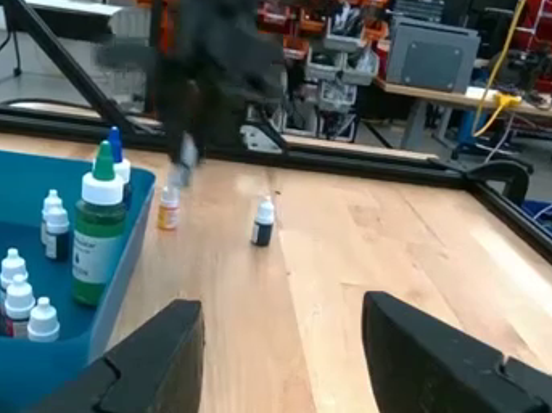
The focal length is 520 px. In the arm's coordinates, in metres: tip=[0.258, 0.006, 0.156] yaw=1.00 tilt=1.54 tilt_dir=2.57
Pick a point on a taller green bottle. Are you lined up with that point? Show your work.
Taller green bottle: pixel (100, 212)
Spot straight below the gripper: below the picture
Gap right in the picture ≈ -0.092 m
Gap up in the picture ≈ 0.228 m
Picture right, in the arm's axes = (cos(yaw), sin(yaw)) = (cos(1.00), sin(1.00)) = (0.540, 0.841)
Picture up, in the arm's axes = (-sin(yaw), cos(yaw)) = (-0.841, 0.540)
Move = gap right · picture right + gap up · picture up = -0.092 · (0.540, 0.841) + 0.228 · (-0.841, 0.540) = (-0.241, 0.046) m
New position = tip + move = (0.258, 0.006) + (-0.241, 0.046) = (0.017, 0.052) m
Distance to move = √((-0.241)² + 0.046²) = 0.245 m
Lined up (within 0.02 m)? 0.245 ≥ 0.02, so no
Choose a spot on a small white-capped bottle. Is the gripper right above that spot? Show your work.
Small white-capped bottle: pixel (44, 325)
Spot straight below the gripper: below the picture
Gap right in the picture ≈ -0.102 m
Gap up in the picture ≈ 0.148 m
Picture right, in the arm's axes = (cos(yaw), sin(yaw)) = (cos(1.00), sin(1.00)) = (0.540, 0.841)
Picture up, in the arm's axes = (-sin(yaw), cos(yaw)) = (-0.841, 0.540)
Move = gap right · picture right + gap up · picture up = -0.102 · (0.540, 0.841) + 0.148 · (-0.841, 0.540) = (-0.180, -0.006) m
New position = tip + move = (0.258, 0.006) + (-0.180, -0.006) = (0.078, 0.000) m
Distance to move = √((-0.180)² + (-0.006)²) = 0.180 m
Lined up (within 0.02 m)? 0.180 ≥ 0.02, so no
